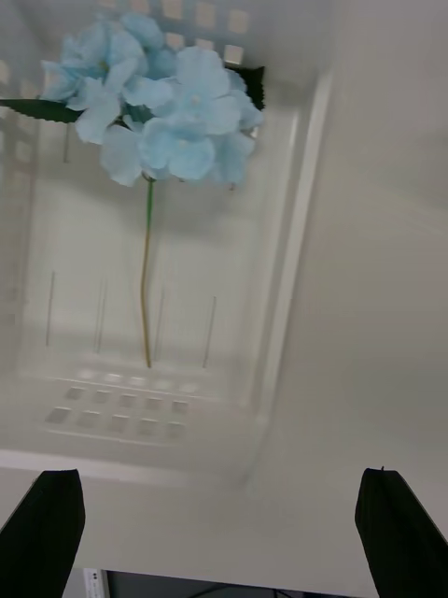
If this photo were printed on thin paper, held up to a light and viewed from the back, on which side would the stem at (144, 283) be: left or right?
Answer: right
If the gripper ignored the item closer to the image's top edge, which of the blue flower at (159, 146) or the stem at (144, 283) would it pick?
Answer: the stem
